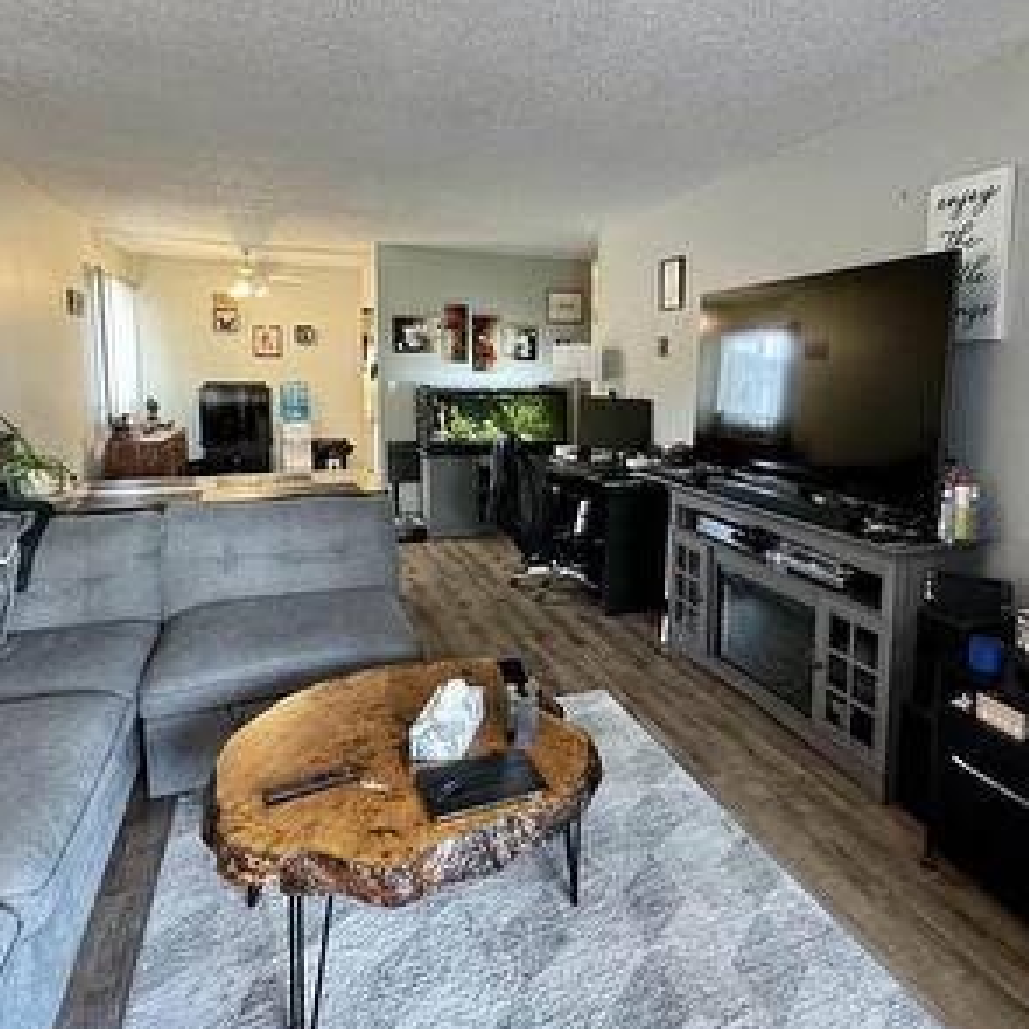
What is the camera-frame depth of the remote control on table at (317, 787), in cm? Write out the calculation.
Edge pixels: (261, 799), (362, 769)
Actual size across the line of sight ~ 22.8 cm
Size in the image = sqrt((362 - 261)**2 + (799 - 769)**2) = 105 px
Focal length ~ 720 px
Depth = focal length * actual size / size in the image = 720 * 22.8 / 105 = 156.3 cm
